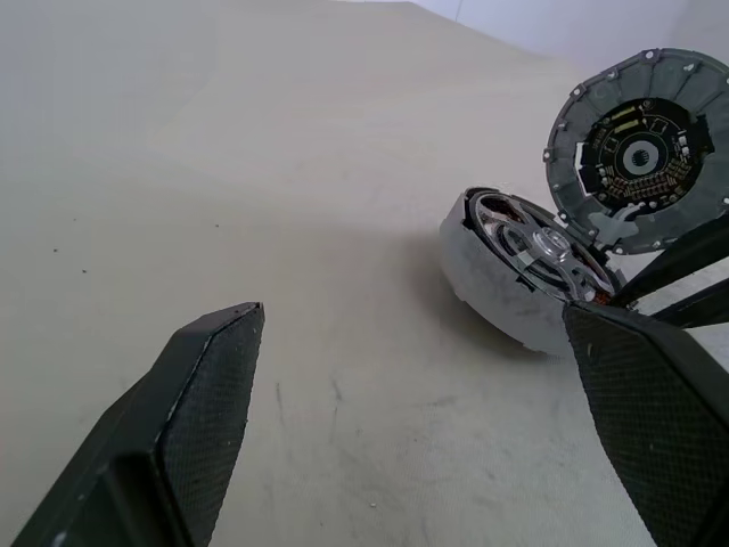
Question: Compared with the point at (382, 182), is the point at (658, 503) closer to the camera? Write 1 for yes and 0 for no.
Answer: 1

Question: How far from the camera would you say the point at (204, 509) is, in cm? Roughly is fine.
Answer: The point at (204, 509) is at a depth of 7 centimeters.

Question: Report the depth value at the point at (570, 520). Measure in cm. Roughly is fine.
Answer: The depth of the point at (570, 520) is 14 centimeters.

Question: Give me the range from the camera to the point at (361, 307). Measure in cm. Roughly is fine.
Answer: Relative to the camera, the point at (361, 307) sits at a depth of 19 centimeters.

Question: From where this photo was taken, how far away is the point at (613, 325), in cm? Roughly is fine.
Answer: Along the camera's viewing axis, the point at (613, 325) is 8 centimeters out.

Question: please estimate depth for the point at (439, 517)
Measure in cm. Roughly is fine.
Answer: The camera is separated from the point at (439, 517) by 14 centimeters.

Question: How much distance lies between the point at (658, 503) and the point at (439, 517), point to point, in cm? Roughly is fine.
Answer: The actual distance between the point at (658, 503) and the point at (439, 517) is close to 8 centimeters.

